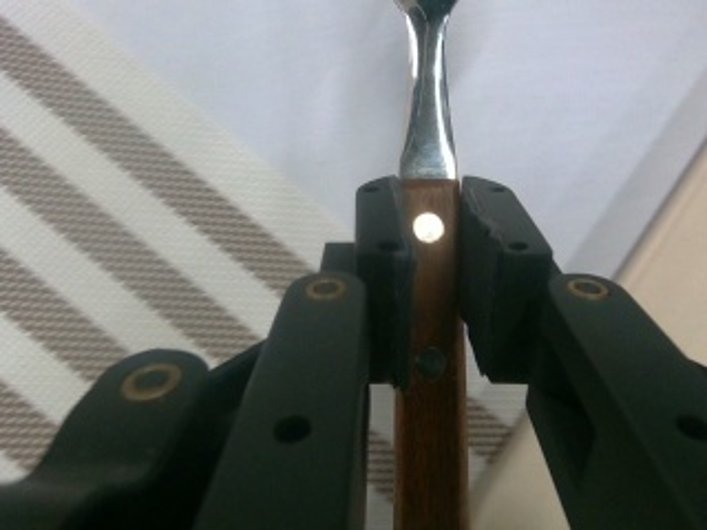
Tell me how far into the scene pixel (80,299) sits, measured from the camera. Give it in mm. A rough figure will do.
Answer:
127
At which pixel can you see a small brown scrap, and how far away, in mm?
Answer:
not in this picture
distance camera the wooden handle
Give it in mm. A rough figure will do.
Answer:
96
